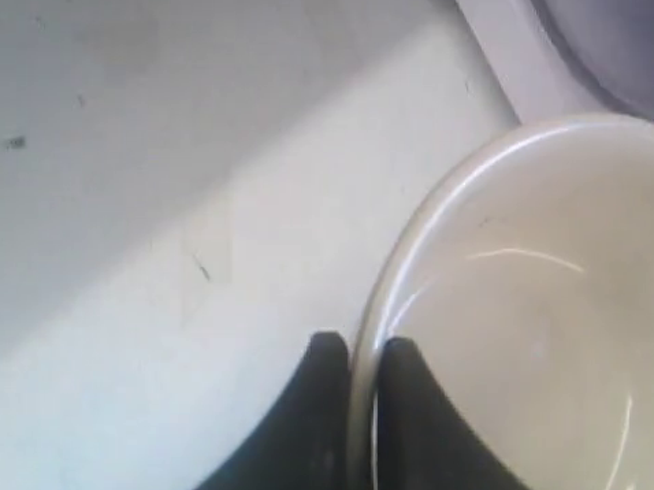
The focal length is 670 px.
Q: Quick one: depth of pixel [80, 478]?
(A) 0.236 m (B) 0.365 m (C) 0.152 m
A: A
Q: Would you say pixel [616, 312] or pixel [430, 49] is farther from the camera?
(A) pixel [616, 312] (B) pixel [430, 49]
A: B
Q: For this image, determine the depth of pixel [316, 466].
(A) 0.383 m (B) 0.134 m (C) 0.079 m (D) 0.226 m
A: C
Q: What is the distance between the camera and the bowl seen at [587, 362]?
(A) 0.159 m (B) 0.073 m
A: A
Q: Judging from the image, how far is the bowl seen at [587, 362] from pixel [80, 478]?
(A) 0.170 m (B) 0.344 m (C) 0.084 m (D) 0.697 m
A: A
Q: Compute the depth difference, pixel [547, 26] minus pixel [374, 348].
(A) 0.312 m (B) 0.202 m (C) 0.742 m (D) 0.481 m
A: B
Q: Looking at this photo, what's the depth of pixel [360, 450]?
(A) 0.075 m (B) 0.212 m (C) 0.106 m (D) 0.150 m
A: C
